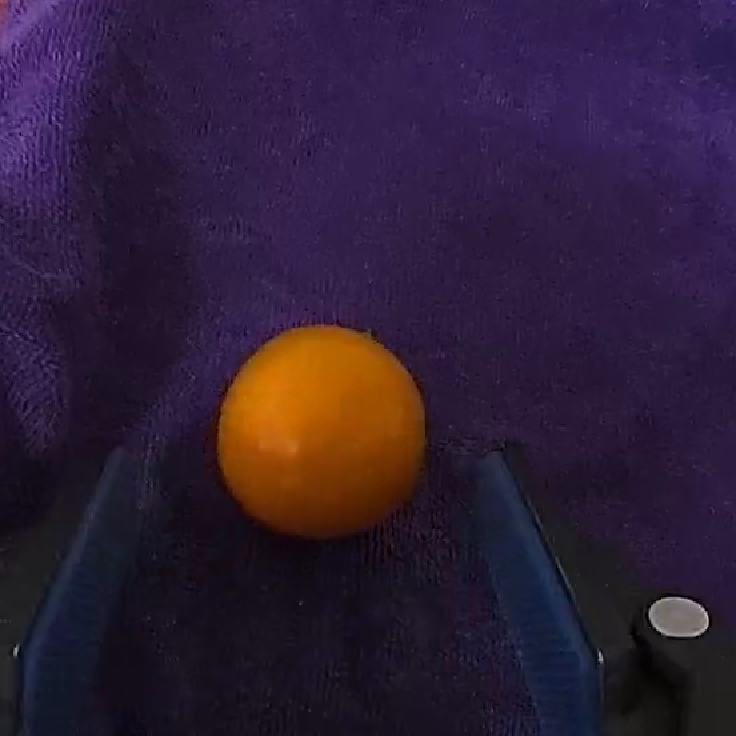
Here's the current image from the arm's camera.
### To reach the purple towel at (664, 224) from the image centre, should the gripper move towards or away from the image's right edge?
towards

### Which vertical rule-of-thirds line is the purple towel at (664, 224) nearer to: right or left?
right

